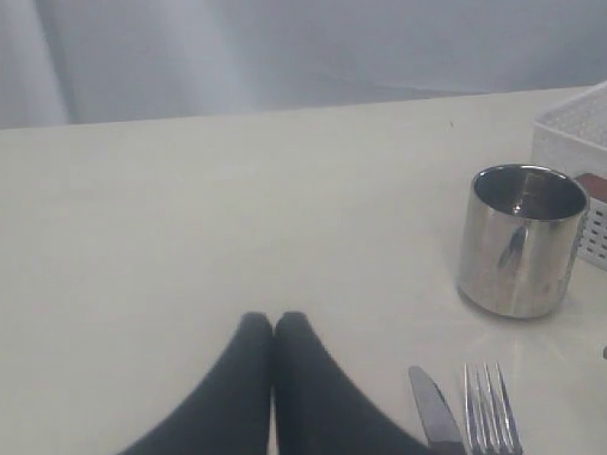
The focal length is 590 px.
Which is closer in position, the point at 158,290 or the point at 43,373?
the point at 43,373

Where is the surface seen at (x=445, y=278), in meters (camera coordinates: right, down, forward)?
(0.101, 0.036, 0.426)

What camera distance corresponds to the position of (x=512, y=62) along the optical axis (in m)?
0.785

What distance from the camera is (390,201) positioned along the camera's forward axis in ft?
1.693

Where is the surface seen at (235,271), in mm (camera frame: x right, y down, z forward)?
(-51, 33, 441)

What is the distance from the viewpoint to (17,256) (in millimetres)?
465

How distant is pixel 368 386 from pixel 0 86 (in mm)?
640

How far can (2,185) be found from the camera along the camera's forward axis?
1.833ft

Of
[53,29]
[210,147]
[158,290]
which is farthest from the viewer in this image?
[53,29]

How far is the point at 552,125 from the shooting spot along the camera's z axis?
44.5 centimetres

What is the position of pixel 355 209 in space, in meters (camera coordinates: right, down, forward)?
(0.045, -0.015, 0.506)

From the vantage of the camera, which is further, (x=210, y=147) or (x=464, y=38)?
(x=464, y=38)

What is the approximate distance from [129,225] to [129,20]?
1.158ft

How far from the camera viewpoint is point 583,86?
786 mm

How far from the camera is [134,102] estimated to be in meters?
0.793

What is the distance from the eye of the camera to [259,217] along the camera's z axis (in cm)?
50.0

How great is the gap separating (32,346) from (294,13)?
52.4cm

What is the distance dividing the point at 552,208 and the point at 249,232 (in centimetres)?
22.6

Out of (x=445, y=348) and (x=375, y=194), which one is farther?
(x=375, y=194)

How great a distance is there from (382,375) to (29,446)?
8.01 inches

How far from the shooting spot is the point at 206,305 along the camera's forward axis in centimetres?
41.1

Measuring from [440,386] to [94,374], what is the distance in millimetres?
208

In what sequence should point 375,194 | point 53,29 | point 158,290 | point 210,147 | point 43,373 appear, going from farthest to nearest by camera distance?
point 53,29
point 210,147
point 375,194
point 158,290
point 43,373
